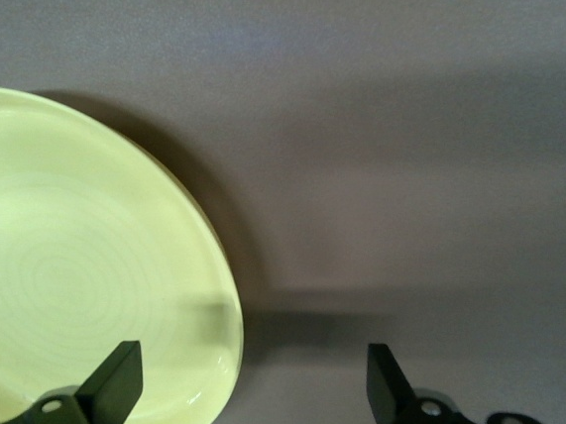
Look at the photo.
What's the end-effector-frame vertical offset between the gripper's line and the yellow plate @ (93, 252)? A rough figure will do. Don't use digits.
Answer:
four centimetres up
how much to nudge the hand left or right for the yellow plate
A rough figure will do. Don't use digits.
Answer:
seven centimetres to the left
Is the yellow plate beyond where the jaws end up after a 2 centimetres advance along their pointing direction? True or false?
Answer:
false
